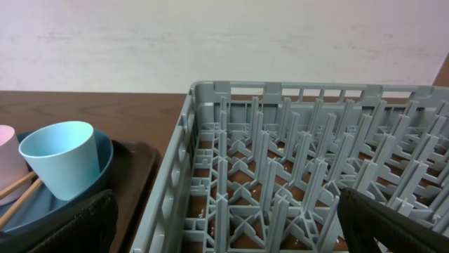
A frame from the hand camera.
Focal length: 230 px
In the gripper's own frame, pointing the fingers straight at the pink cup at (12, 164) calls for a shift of 256 mm left and 86 mm down.
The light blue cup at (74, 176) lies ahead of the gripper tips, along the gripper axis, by 149 mm.
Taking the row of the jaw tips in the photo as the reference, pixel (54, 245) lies below it.
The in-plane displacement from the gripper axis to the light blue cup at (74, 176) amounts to 180 mm left and 97 mm down.
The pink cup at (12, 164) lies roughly 312 mm from the fingertips.
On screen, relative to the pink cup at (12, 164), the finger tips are lower.
